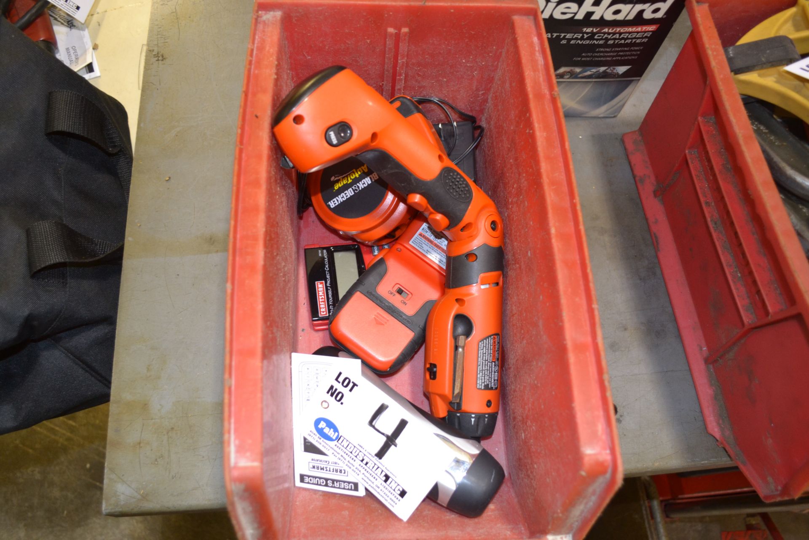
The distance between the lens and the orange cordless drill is 58.0 centimetres.
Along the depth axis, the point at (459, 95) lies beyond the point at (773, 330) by 14.6 centimetres.
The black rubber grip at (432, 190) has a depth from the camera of 57.3 centimetres.
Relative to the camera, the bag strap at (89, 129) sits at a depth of 62.5 centimetres.
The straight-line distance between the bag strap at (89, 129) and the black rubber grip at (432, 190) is 32.5 centimetres.
